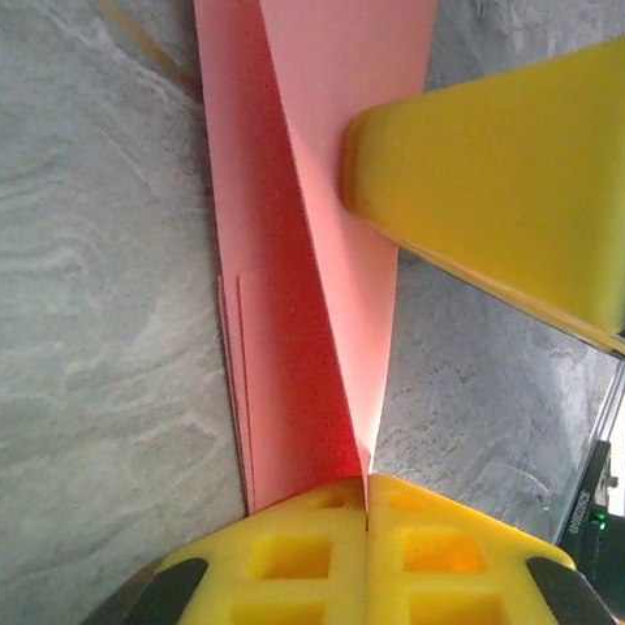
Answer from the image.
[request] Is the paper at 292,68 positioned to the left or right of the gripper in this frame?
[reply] left
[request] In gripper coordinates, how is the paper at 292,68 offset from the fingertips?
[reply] 1.1 cm to the left, 7.2 cm up and 1.4 cm forward
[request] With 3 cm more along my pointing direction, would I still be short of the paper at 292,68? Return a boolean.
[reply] false
